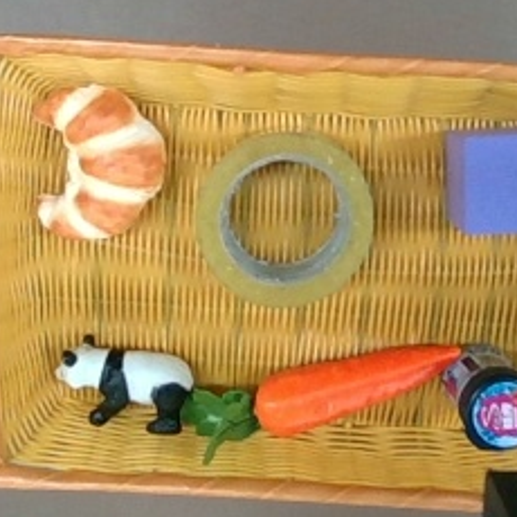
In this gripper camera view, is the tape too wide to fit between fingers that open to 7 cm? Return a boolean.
True
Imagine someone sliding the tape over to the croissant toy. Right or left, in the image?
Left.
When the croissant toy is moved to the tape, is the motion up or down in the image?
Down.
